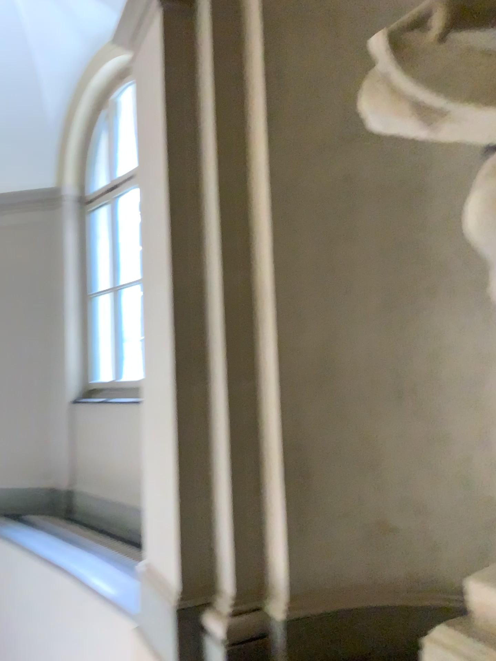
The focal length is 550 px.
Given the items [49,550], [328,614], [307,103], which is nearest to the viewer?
[328,614]

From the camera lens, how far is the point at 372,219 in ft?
8.20

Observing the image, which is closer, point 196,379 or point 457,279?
point 457,279

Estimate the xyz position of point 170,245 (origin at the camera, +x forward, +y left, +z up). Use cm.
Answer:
(259, 37, 39)

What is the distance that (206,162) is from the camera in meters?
2.55

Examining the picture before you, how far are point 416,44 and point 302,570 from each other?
1.97m

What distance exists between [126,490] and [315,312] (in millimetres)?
2890

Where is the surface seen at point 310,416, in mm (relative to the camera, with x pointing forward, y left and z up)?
(2400, -265, -379)

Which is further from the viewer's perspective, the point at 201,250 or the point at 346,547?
the point at 201,250

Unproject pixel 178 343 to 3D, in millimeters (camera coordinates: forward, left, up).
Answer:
(2549, 327, -68)

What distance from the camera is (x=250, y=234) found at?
8.41 feet

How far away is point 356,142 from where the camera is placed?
100 inches

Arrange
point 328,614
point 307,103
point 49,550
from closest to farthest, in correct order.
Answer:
1. point 328,614
2. point 307,103
3. point 49,550

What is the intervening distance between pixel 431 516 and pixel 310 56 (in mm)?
2124

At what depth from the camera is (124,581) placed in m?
3.37

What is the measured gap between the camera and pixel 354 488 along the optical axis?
2.40 meters

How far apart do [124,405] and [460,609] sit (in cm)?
315

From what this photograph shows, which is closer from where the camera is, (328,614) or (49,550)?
(328,614)

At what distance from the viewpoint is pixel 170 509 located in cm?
248

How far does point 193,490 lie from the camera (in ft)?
8.28

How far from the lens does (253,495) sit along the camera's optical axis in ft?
8.02

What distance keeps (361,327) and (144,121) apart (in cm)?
146

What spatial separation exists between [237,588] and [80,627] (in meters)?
1.81
